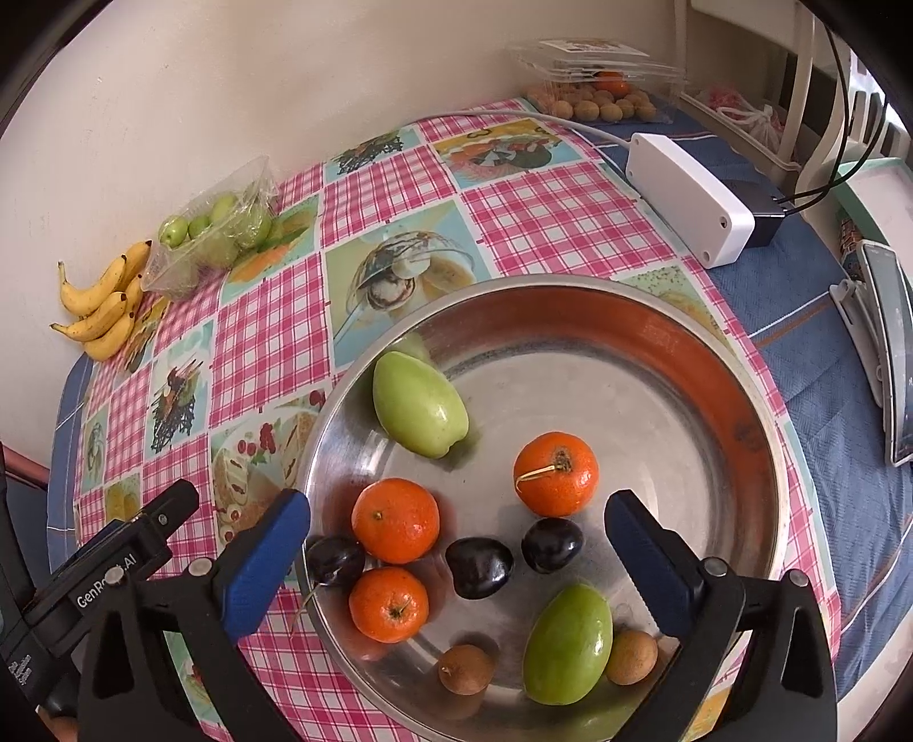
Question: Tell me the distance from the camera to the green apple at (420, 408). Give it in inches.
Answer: around 5.9 inches

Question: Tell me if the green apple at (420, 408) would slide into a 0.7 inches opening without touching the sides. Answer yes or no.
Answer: no

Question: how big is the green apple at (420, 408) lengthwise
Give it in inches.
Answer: around 2.1 inches

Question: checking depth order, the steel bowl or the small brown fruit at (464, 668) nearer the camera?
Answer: the small brown fruit

